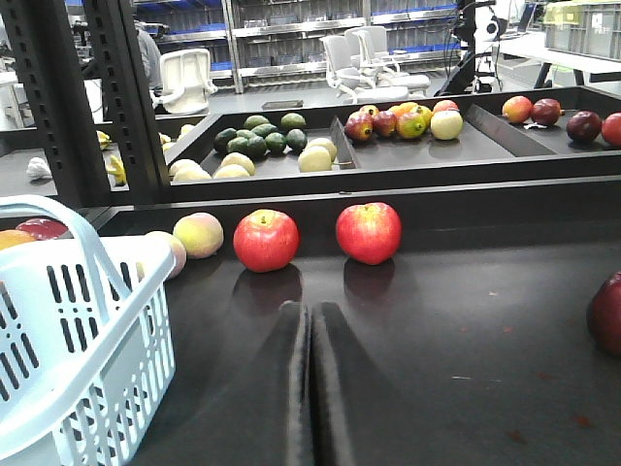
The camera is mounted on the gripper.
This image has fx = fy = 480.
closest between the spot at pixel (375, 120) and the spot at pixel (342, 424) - The spot at pixel (342, 424)
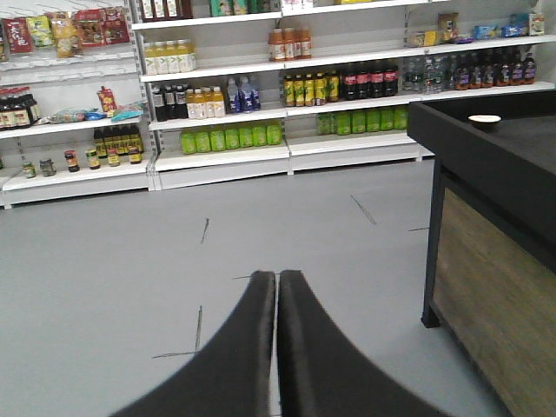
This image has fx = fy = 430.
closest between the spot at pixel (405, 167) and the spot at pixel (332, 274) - The spot at pixel (332, 274)
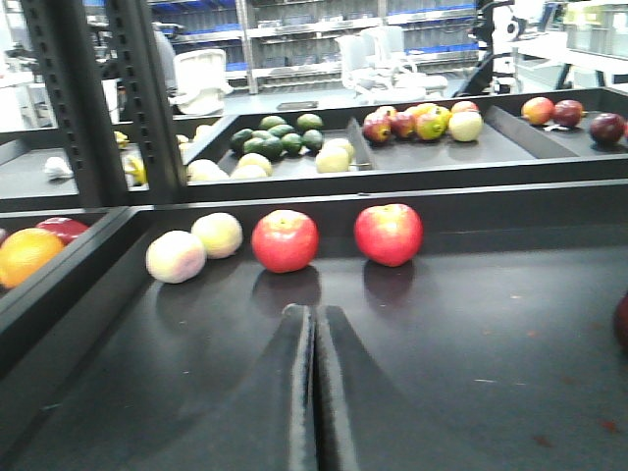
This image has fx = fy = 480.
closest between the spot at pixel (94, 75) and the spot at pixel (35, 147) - The spot at pixel (94, 75)
